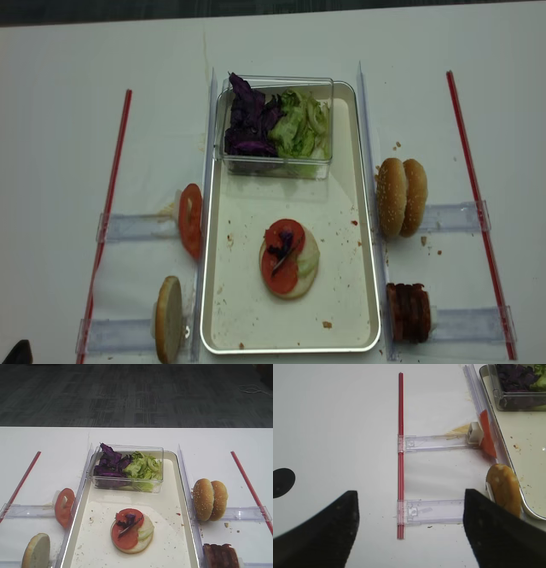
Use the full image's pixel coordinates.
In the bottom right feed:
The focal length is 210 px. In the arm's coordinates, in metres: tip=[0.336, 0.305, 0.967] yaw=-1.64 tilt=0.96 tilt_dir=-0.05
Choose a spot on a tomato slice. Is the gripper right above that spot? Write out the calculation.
Tomato slice: at (487, 438)
Where the gripper would land: (413, 558)
Offset right in the image ~ 0.127 m
Offset up in the image ~ 0.175 m
Image right, in the arm's axes = (cos(yaw), sin(yaw)) = (cos(-1.64), sin(-1.64)) = (-0.069, -0.998)
Image up, in the arm's axes = (-sin(yaw), cos(yaw)) = (0.998, -0.069)
Move = offset right * image right + offset up * image up = 0.127 * (-0.069, -0.998) + 0.175 * (0.998, -0.069) = (0.166, -0.139) m
Goal = tip + move = (0.336, 0.305) + (0.166, -0.139) = (0.502, 0.166) m
Distance to move = sqrt(0.166**2 + (-0.139)**2) = 0.217 m
Lined up (within 0.02 m)? 0.217 >= 0.02, so no
